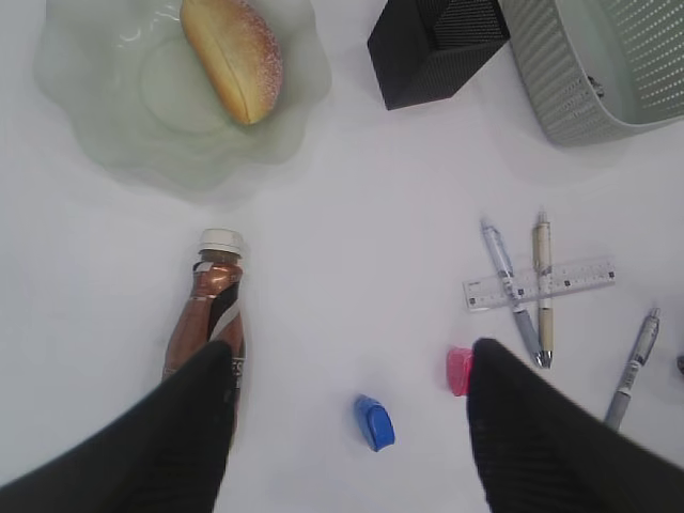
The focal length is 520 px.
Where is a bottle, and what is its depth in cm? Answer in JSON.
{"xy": [210, 317], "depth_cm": 38.2}
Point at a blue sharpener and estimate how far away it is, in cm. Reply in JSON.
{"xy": [374, 421], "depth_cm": 41.1}
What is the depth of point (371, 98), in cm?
49.9
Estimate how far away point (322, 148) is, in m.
0.480
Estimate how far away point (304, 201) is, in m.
0.466
